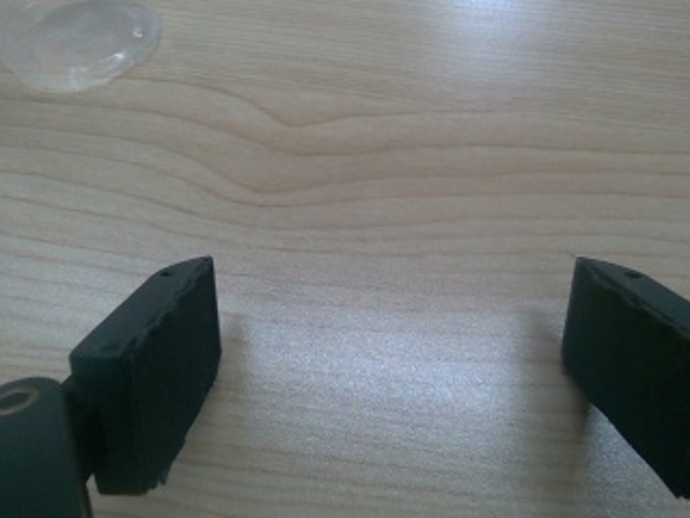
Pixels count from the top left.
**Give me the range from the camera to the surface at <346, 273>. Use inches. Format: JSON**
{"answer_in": 4.5}

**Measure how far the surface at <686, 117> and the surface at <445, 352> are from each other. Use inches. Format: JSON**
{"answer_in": 4.2}

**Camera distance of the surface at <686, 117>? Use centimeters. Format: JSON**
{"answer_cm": 13.7}

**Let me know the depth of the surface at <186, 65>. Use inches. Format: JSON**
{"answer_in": 5.9}

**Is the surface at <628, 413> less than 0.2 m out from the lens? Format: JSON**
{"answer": true}

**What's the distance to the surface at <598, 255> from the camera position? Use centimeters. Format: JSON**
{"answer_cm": 11.7}

